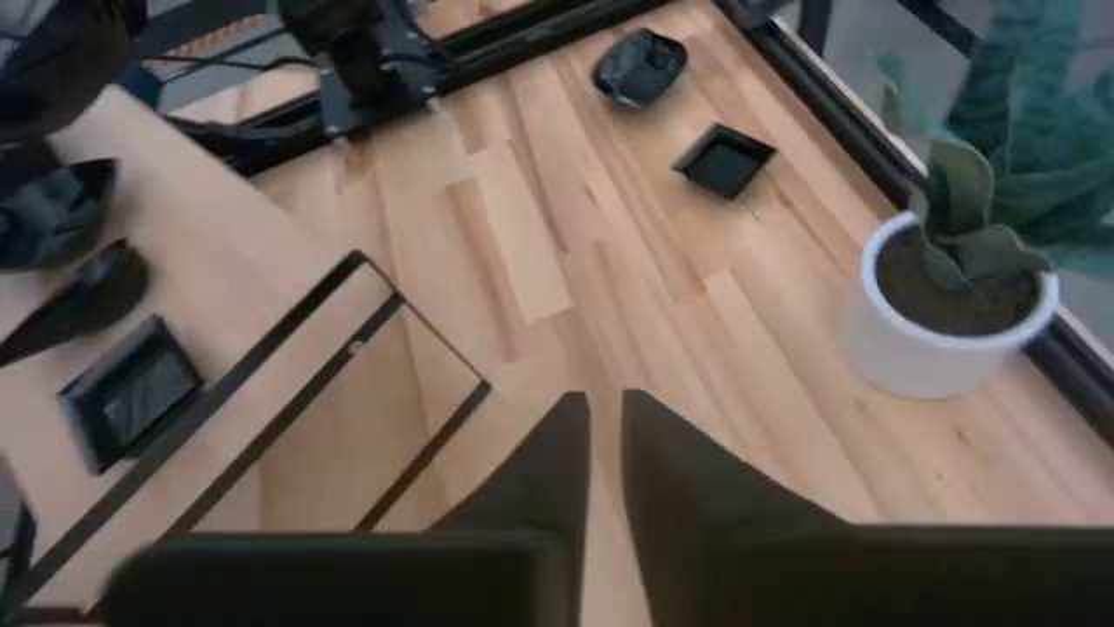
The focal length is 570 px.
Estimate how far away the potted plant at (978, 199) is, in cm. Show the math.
True span ~ 17.8 cm
Edge pixels: (978, 46), (978, 382)
Span in pixels = 382 - 46 = 336 px
Depth = focal length * true span / span in pixels = 570 * 17.8 / 336 = 30.2 cm
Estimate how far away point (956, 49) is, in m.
1.581
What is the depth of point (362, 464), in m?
0.413
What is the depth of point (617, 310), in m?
0.430
